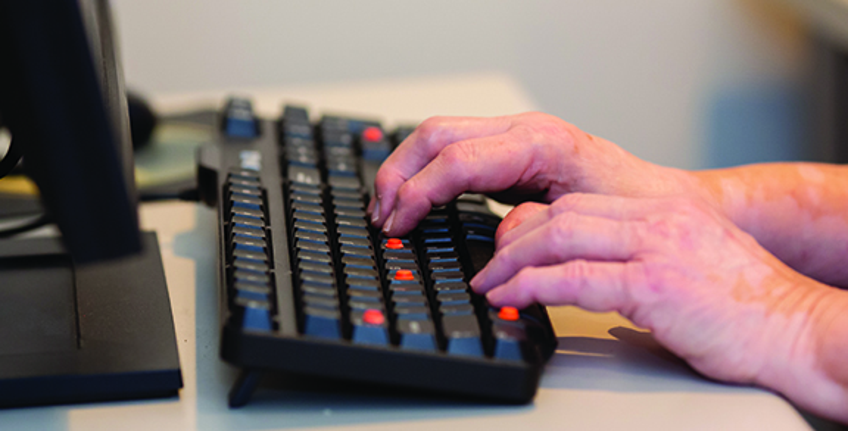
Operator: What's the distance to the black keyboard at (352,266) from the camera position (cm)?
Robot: 65.0cm
